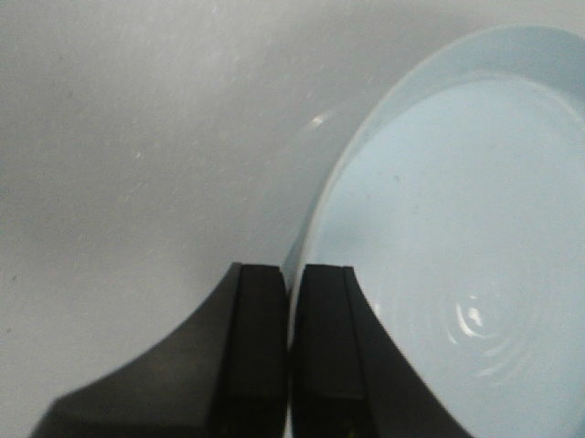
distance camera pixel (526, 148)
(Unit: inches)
6.6 in.
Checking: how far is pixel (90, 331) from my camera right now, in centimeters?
15.3 cm.
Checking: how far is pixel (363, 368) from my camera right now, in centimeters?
7.8 cm.
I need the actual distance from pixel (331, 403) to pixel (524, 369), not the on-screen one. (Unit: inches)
5.4 in.
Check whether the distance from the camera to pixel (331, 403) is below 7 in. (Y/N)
Y.
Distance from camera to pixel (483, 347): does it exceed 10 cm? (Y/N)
Y.
